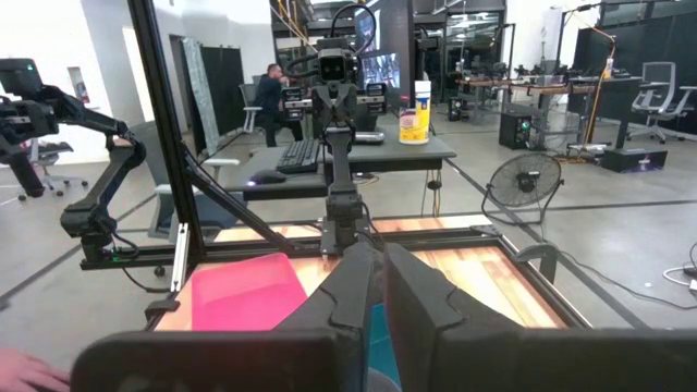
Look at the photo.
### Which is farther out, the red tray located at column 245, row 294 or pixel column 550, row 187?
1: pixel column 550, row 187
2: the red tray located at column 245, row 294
1: pixel column 550, row 187

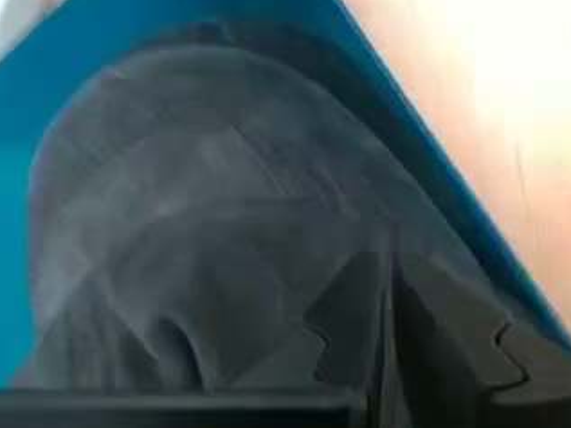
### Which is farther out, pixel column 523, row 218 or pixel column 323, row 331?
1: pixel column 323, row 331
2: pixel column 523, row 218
2: pixel column 523, row 218

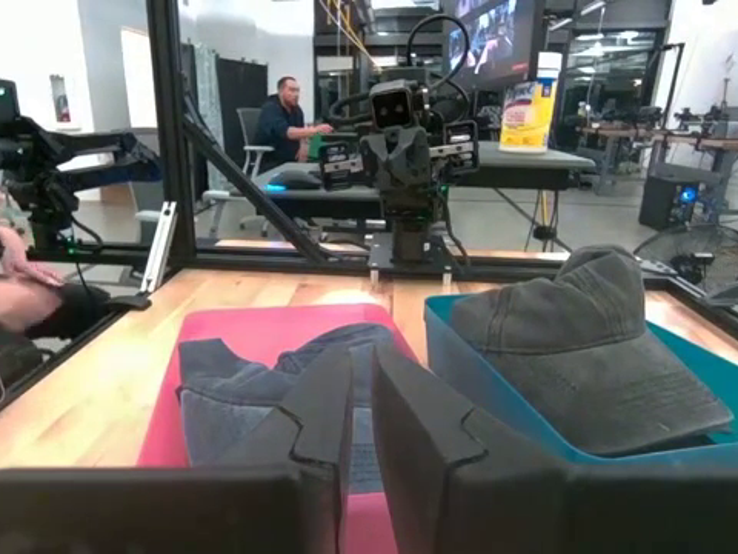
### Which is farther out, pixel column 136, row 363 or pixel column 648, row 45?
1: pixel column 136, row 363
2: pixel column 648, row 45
2: pixel column 648, row 45

